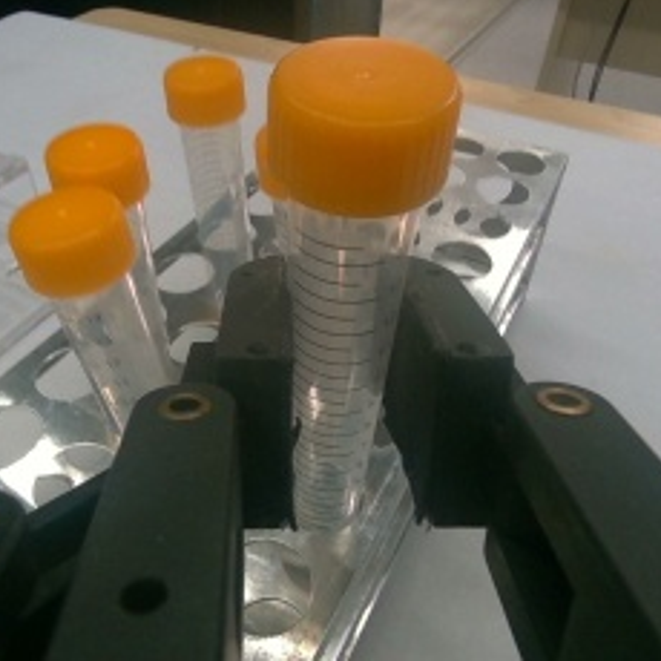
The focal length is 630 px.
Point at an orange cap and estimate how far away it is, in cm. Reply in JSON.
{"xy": [363, 93], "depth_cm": 6.2}
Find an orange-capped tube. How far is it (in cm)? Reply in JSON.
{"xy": [70, 237], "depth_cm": 10.7}
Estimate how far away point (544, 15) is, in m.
2.826
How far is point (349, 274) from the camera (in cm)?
7.5
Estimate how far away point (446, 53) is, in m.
2.447
